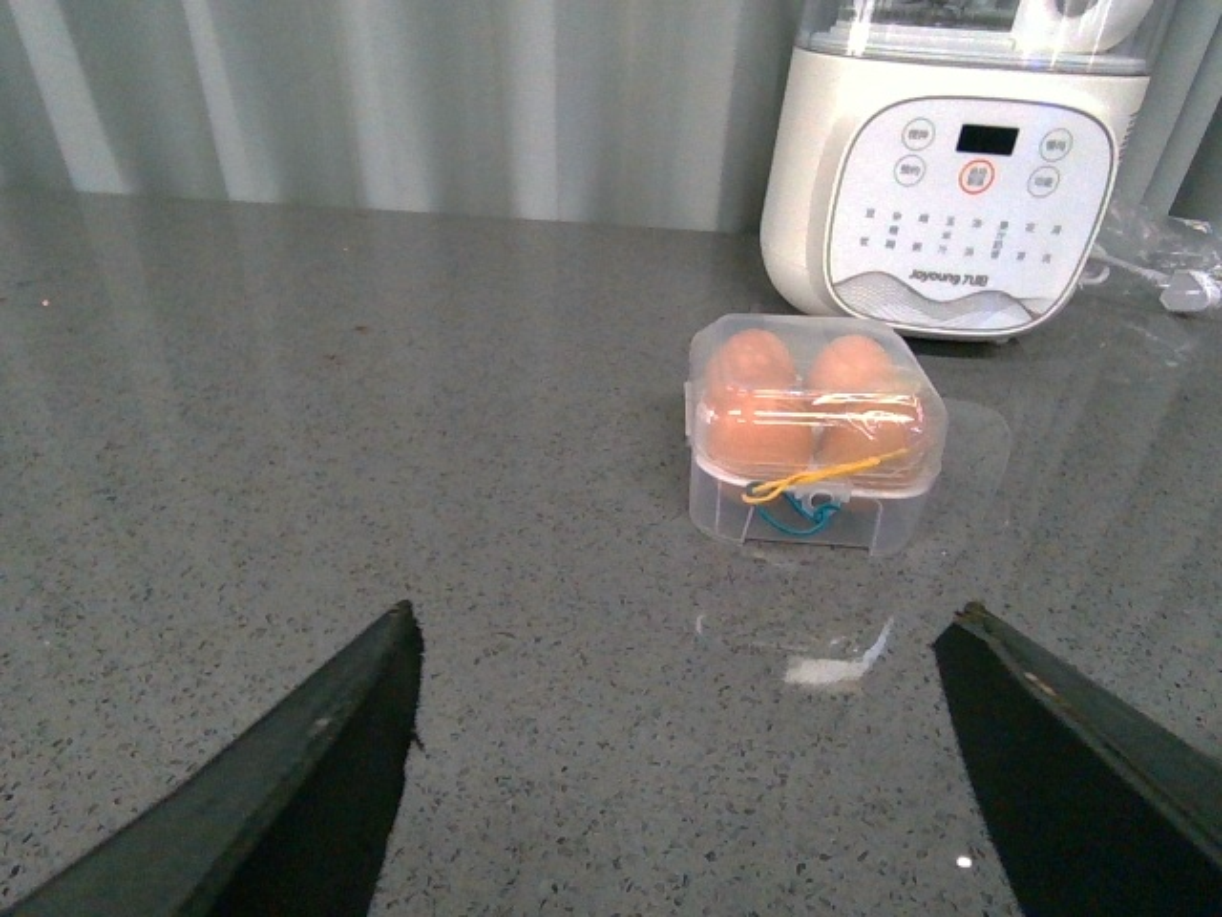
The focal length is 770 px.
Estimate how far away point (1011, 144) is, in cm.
41.7
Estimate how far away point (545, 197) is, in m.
0.732
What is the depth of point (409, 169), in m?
0.727
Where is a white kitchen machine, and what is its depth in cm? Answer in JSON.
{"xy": [951, 134], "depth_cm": 41.8}
